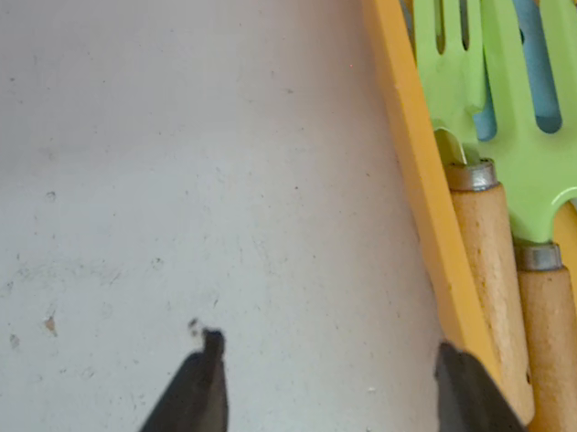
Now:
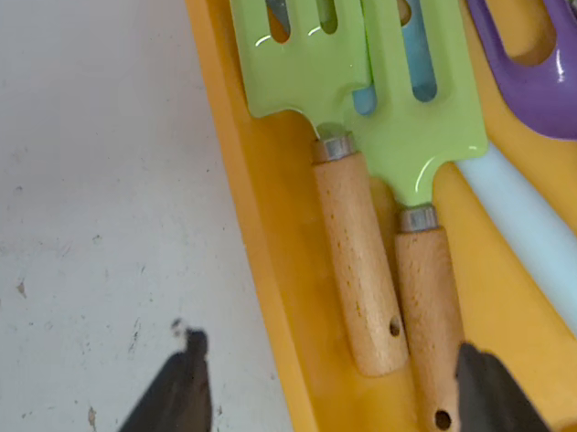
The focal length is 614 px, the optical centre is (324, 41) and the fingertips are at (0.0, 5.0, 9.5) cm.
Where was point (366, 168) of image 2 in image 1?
[505, 200]
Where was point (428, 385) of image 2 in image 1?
out of view
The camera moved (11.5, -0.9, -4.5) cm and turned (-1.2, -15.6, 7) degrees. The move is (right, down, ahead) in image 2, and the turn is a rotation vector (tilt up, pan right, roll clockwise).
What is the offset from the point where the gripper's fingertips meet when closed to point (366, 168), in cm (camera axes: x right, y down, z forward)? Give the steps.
In image 1: (505, 200)
Lens distortion: small
Without the rotation = (505, 200) rotated by (1.2, 15.6, -7) degrees = (727, 170)
Disparity in x = 727 - 366 = 361 px
Pixels from centre = 727 - 324 = 403 px
Depth = (focal length · move right - pixels from centre · move ahead) / disparity = (614 · 11.5 - 403 · (-4.5)) / 361 = (7061 - (-1813.5)) / 361 = 8874.5 / 361 = 24.6 cm
Right of the camera ≈ 1.7 cm
Down from the camera ≈ 4.8 cm
From the fingertips = (right, down, depth) - fingertips = (1.7, 4.8, 24.6) - (0.0, 5.0, 9.5) = (1.7, -0.2, 15.1) cm
If I closed now, would that point be between the fingertips? no
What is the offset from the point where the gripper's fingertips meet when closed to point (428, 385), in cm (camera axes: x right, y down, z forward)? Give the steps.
In image 1: out of view, so can't triangulate
Estimated depth ≈ 23.4 cm
Right of the camera ≈ 3.9 cm
Down from the camera ≈ 12.3 cm
From the fingertips = (right, down, depth) - fingertips = (3.9, 12.3, 23.4) - (0.0, 5.0, 9.5) = (3.9, 7.3, 13.9) cm
If I closed now, would that point be between the fingertips? no
